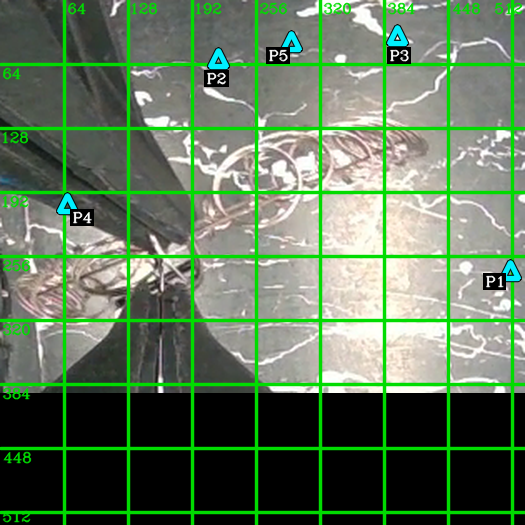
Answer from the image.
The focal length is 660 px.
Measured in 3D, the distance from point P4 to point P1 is 12.3 inches.
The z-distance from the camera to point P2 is 15.2 inches.
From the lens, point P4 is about 5.1 inches away.
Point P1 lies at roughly 15.2 inches from the camera.
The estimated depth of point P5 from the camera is 15.1 inches.
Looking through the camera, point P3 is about 15.0 inches away.
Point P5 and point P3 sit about 2.3 inches from each other.
